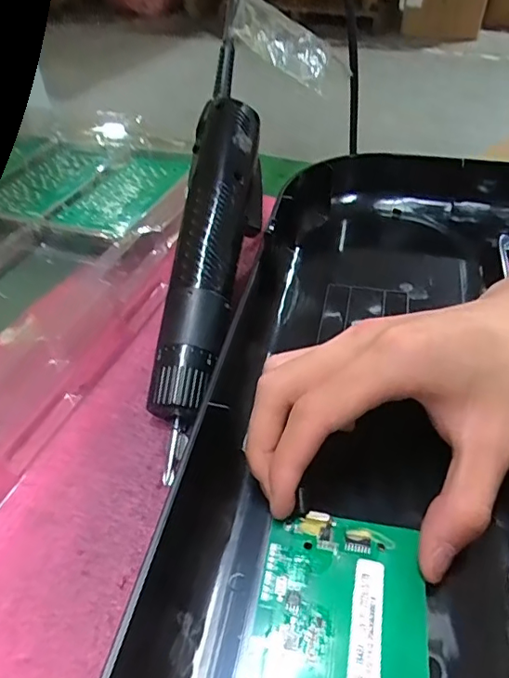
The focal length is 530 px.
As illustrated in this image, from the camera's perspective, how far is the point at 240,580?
206 millimetres

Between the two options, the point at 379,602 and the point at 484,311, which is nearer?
the point at 379,602

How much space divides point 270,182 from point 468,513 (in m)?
0.355

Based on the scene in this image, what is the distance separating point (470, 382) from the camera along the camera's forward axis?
20.6 cm

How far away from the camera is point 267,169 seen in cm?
47.5

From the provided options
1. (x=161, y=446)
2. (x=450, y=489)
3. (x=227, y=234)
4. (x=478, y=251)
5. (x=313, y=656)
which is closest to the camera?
(x=313, y=656)

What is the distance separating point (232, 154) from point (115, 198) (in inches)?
4.14

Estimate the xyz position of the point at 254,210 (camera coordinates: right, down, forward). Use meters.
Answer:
(0.000, -0.077, 0.314)

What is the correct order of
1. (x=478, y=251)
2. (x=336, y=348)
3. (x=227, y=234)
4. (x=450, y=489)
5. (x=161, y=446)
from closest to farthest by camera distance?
(x=450, y=489) < (x=336, y=348) < (x=161, y=446) < (x=227, y=234) < (x=478, y=251)

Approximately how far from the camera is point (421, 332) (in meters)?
0.209

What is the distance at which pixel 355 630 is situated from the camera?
0.186 metres

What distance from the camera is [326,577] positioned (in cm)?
20.0

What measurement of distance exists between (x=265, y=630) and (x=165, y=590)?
0.044 m

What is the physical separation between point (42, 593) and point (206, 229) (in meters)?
0.185

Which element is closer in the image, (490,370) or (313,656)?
(313,656)

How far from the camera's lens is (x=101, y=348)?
304 mm

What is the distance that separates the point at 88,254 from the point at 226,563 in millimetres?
212

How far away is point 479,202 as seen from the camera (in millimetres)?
375

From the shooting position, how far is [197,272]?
27.4cm

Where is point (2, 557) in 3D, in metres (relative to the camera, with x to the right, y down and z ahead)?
(-0.105, 0.091, 0.220)

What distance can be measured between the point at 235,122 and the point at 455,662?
0.941 feet

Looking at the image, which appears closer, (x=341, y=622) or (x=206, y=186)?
(x=341, y=622)

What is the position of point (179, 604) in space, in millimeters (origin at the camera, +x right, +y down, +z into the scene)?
(-29, 102, 203)
